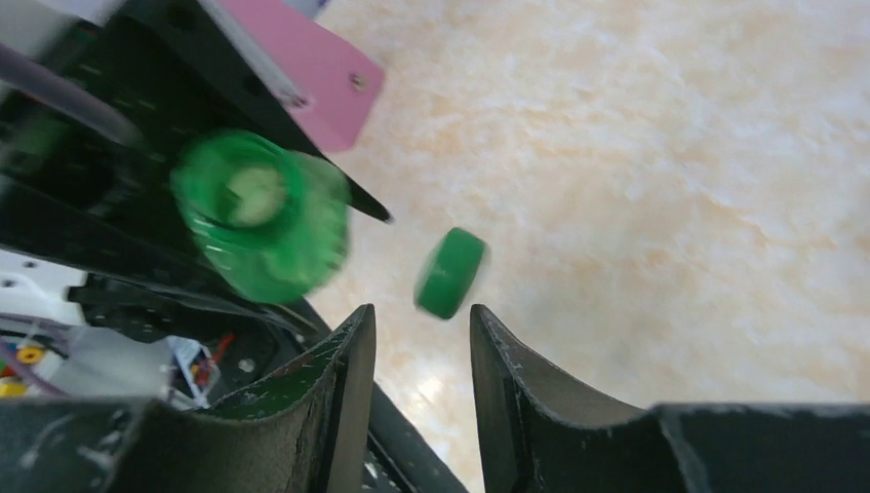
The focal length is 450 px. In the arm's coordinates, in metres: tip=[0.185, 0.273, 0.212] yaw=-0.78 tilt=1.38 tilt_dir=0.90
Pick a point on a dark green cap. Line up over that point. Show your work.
Dark green cap: pixel (449, 272)
Going straight down, the gripper lands at: (423, 310)
Error right in the picture ≈ 0.015 m
Error up in the picture ≈ 0.008 m
Picture right, in the arm's axes = (cos(yaw), sin(yaw)) = (cos(-0.78), sin(-0.78)) = (0.711, -0.703)
Picture up, in the arm's axes = (-sin(yaw), cos(yaw)) = (0.703, 0.711)
Move = error right × picture right + error up × picture up = 0.015 × (0.711, -0.703) + 0.008 × (0.703, 0.711) = (0.016, -0.005) m
Goal = tip + move = (0.185, 0.273) + (0.016, -0.005) = (0.201, 0.268) m
Length of the move = √(0.016² + (-0.005)²) = 0.017 m
Lined up already (within 0.02 m)? 0.017 < 0.02, so yes
